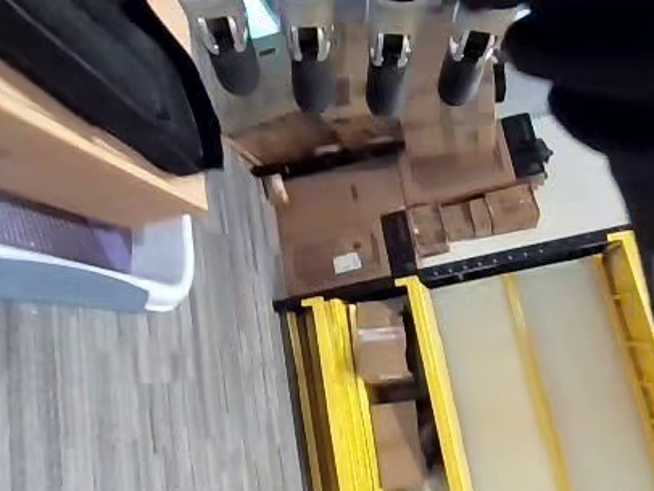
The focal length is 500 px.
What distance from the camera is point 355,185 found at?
1.892m

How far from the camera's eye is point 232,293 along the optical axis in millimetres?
1519

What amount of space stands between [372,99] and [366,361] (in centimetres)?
154.9

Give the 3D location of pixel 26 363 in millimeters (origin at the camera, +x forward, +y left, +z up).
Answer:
(827, 477, -187)

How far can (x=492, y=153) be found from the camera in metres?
1.773

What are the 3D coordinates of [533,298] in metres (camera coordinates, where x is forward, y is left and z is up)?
(1.916, -0.806, -0.207)

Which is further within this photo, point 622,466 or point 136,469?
point 622,466

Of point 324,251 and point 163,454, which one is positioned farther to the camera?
point 324,251

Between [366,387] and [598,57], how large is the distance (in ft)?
5.778

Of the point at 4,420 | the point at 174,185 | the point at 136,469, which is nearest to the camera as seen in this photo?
the point at 174,185

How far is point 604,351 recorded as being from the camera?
1826 millimetres

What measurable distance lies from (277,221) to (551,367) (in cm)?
118.3

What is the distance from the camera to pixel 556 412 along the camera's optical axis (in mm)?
1846

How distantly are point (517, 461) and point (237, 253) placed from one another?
1.288 metres

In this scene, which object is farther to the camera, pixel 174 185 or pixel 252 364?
pixel 252 364

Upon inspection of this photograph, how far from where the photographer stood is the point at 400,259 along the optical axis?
1.818m

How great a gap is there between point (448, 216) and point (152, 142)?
5.293 ft

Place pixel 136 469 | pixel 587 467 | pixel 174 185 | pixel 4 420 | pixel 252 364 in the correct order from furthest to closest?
pixel 587 467, pixel 252 364, pixel 136 469, pixel 4 420, pixel 174 185

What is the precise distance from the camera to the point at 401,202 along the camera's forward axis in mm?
1846

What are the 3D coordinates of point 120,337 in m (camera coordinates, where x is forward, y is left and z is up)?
(1.032, 0.415, -0.184)

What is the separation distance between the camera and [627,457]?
1765 millimetres

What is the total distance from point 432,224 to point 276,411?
0.845m

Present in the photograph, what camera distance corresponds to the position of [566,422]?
6.019 ft
